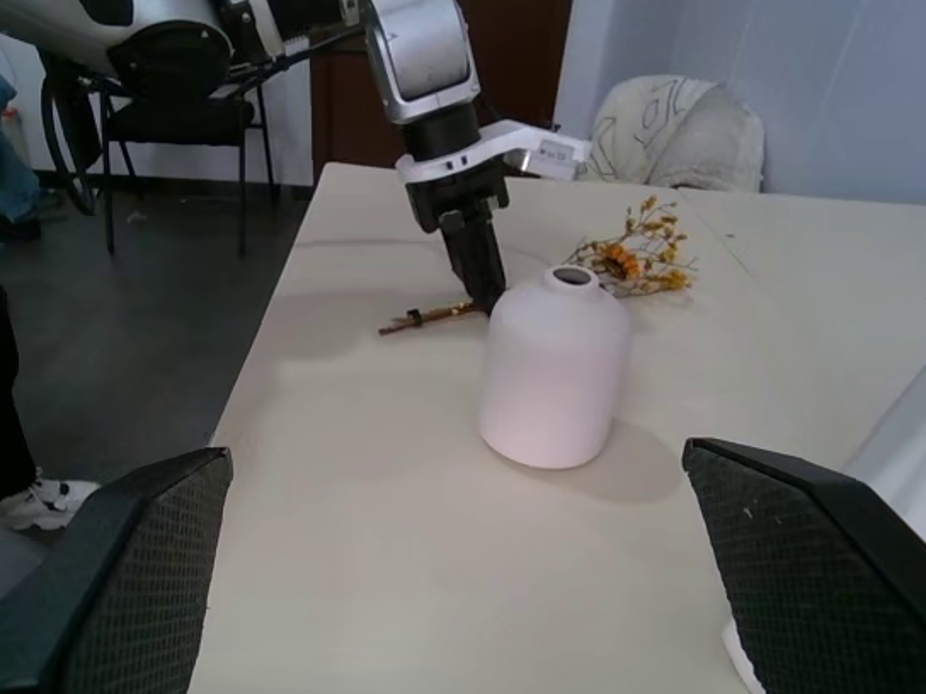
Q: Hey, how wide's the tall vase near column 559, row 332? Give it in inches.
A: It's about 2.6 in across.
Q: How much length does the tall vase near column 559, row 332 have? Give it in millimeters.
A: That's around 100 mm.
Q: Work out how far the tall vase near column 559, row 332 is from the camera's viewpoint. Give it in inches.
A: 12.2 in, roughly.
